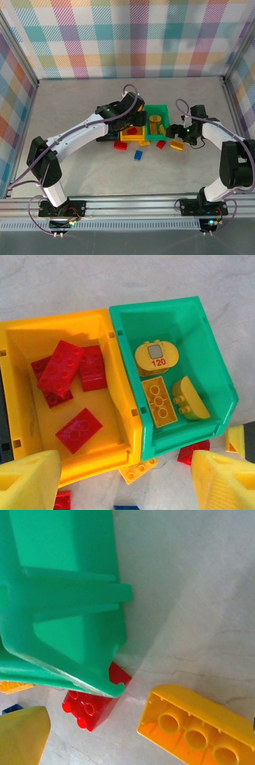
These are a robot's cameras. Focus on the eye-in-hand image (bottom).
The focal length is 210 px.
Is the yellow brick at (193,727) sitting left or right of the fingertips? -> right
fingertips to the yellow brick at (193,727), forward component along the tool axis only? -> 0.9 centimetres
